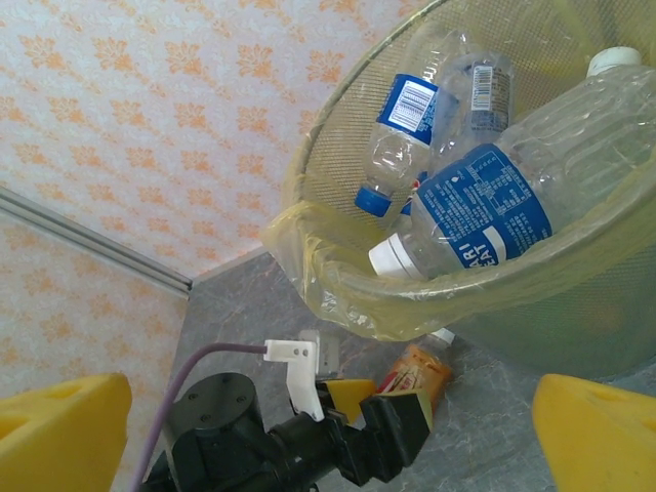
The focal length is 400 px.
- How far away from the viewer does the spot at pixel (x=396, y=16) sit, in m? Answer in a sentence.
- The camera sees the spot at pixel (x=396, y=16) at a depth of 0.479 meters.
- Which is at less depth: the bag liner @ (x=308, y=255) or the spot at pixel (x=104, y=418)? Answer in a sentence.
- The bag liner @ (x=308, y=255) and the spot at pixel (x=104, y=418) differ in depth, and the closer of them is the spot at pixel (x=104, y=418).
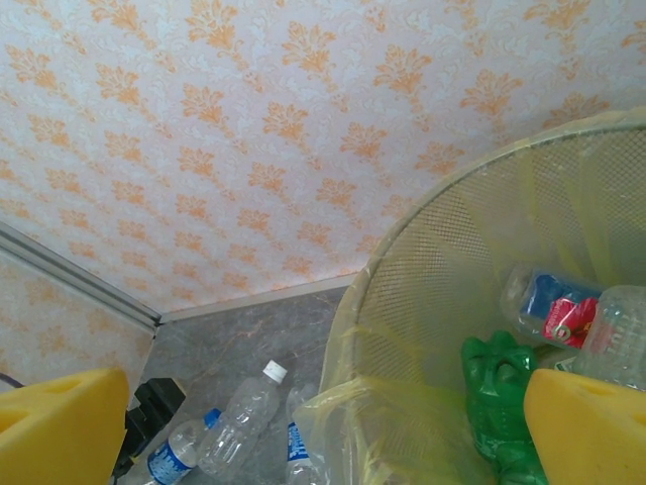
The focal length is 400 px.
- How far away from the viewer does the green bottle @ (x=495, y=379) sit, in m? Answer in a sentence.
- The camera sees the green bottle @ (x=495, y=379) at a depth of 0.318 meters.
- Which is at less depth: the spot at pixel (x=323, y=87) or the spot at pixel (x=353, y=175)? Answer in a sentence.
- The spot at pixel (x=323, y=87) and the spot at pixel (x=353, y=175) differ in depth, and the closer of them is the spot at pixel (x=323, y=87).
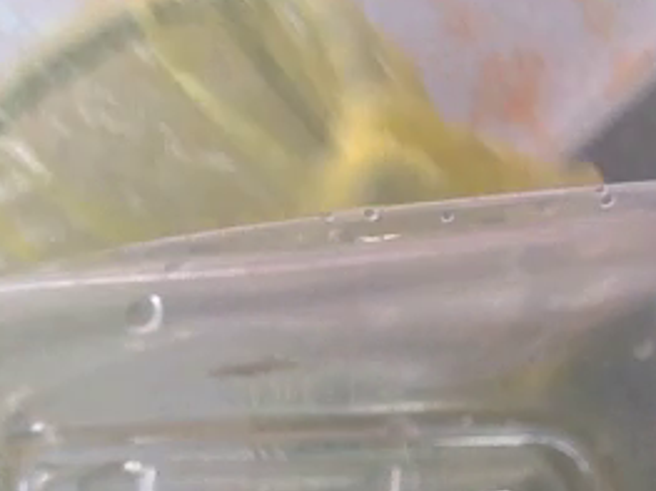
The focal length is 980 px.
- How far away from the viewer does the spot at pixel (x=243, y=110) sit, in m? Answer in a sentence.
- The camera sees the spot at pixel (x=243, y=110) at a depth of 0.349 meters.
- Which is at less depth: the spot at pixel (x=205, y=337) or the spot at pixel (x=629, y=53)? Answer in a sentence.
- The spot at pixel (x=205, y=337) and the spot at pixel (x=629, y=53) differ in depth, and the closer of them is the spot at pixel (x=205, y=337).
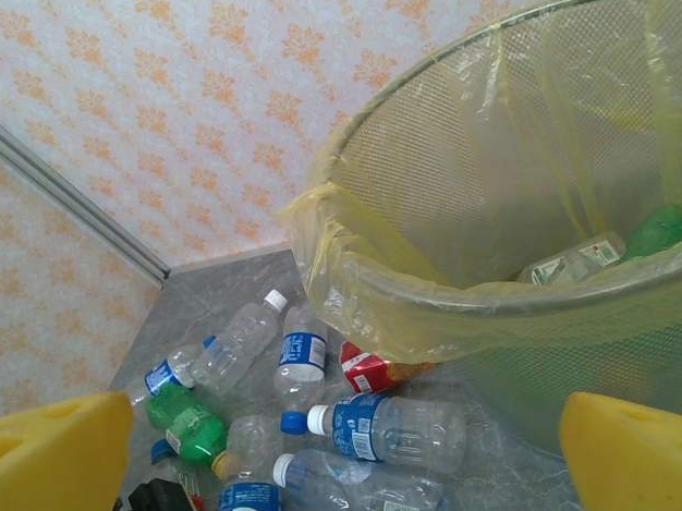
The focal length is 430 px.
- How far away from the viewer does the bin @ (x=364, y=272) sit, in m? Answer in a sentence.
- The camera sees the bin @ (x=364, y=272) at a depth of 0.215 meters.
- Which is at less depth: the spot at pixel (x=216, y=438) or the spot at pixel (x=228, y=300)? Answer in a sentence.
- The spot at pixel (x=216, y=438) and the spot at pixel (x=228, y=300) differ in depth, and the closer of them is the spot at pixel (x=216, y=438).
